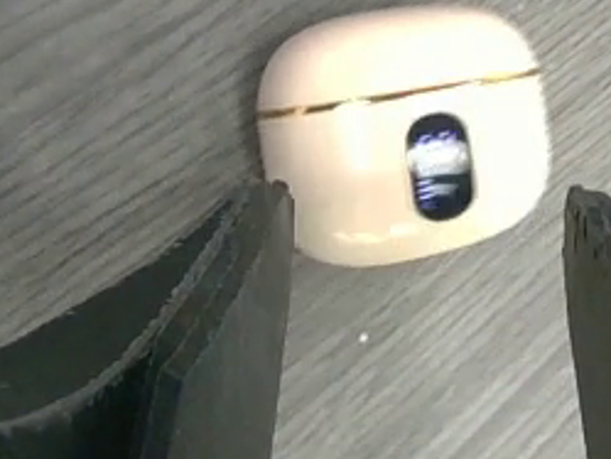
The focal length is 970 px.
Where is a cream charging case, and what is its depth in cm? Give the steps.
Location: (403, 116)
Edge pixels: (264, 155), (543, 112)
Span in pixels = √((543 − 264)² + (155 − 112)²) = 282 px
Physical span ≈ 5.1 cm
Distance = focal length × physical span / span in pixels = 970 × 5.1 / 282 = 17.5 cm
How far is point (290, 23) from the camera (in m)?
0.180
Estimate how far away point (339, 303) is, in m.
0.182
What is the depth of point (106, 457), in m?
0.067
